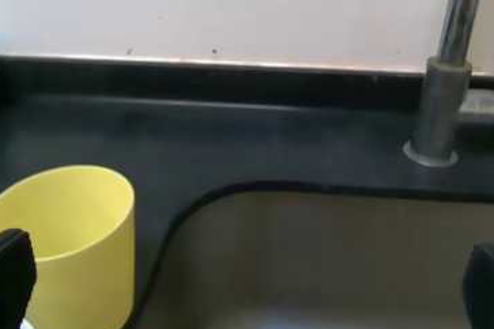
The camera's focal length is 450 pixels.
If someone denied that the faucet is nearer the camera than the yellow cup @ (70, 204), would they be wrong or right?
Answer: right
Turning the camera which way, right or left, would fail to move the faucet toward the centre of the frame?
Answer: left
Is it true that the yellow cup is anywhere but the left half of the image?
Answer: no
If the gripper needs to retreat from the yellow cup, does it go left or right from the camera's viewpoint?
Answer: right
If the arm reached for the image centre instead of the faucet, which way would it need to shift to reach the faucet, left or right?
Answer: right
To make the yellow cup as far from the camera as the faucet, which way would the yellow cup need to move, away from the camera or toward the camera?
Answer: away from the camera
